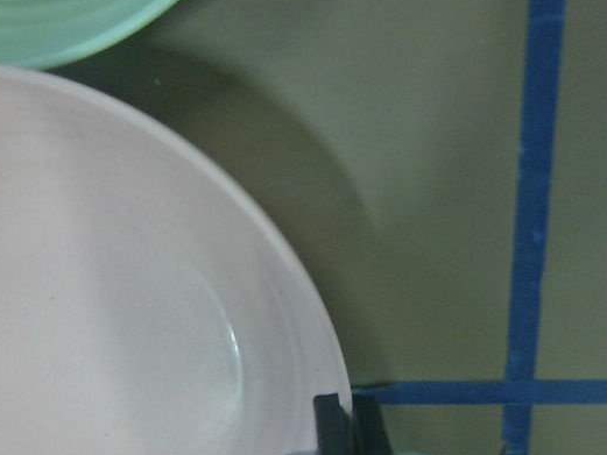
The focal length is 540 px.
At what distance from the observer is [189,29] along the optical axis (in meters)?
0.166

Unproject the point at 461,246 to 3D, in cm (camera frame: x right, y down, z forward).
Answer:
(5.2, 0.6, 17.6)

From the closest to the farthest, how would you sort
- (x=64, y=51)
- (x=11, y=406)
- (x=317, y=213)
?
1. (x=64, y=51)
2. (x=317, y=213)
3. (x=11, y=406)

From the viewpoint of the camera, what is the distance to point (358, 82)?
0.542ft

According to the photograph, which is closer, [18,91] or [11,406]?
[18,91]

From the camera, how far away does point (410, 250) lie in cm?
17.9

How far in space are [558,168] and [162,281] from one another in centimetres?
13.2

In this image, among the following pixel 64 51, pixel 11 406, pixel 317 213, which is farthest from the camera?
pixel 11 406

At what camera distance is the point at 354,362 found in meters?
0.193

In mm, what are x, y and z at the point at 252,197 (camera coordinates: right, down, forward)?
(-17, -10, 180)

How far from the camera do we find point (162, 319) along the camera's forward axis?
0.188m

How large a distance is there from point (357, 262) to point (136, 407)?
0.098m

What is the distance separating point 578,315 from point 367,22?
0.383 ft

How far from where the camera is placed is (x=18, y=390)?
202 mm

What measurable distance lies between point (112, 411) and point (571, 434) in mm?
167

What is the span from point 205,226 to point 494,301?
0.099 meters

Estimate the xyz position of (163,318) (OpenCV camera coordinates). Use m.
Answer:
(-0.049, 0.032, 0.188)

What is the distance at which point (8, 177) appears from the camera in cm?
17.4

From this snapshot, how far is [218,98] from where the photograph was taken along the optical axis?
17.2cm

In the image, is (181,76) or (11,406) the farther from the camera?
(11,406)

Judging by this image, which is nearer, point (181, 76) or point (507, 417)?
point (181, 76)

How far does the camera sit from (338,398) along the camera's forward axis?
15.5cm

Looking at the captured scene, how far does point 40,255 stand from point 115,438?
0.245 ft
